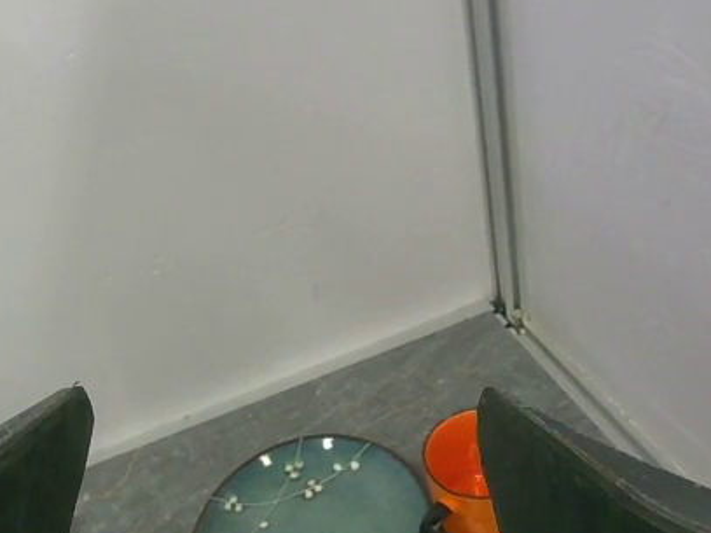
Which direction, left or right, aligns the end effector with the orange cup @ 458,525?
Right.
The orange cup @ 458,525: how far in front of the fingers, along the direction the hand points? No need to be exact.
13 centimeters.
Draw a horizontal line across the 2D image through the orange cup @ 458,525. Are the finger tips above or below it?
Above.
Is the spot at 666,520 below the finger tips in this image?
Yes.
